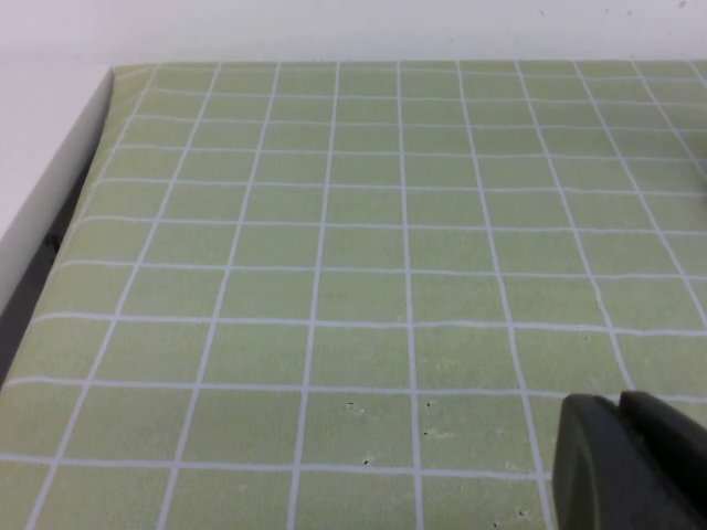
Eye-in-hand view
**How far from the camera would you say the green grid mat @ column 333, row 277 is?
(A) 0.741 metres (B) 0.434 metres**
B

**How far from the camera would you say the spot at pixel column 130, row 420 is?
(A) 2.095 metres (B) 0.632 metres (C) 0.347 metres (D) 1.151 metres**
C

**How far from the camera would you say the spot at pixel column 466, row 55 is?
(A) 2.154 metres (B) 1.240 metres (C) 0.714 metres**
C

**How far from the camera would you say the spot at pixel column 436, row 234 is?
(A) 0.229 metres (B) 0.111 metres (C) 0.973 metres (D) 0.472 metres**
D

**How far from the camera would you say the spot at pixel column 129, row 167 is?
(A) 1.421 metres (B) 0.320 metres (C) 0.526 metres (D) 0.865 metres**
C

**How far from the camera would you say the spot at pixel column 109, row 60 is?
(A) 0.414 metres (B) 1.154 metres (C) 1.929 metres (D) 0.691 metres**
D

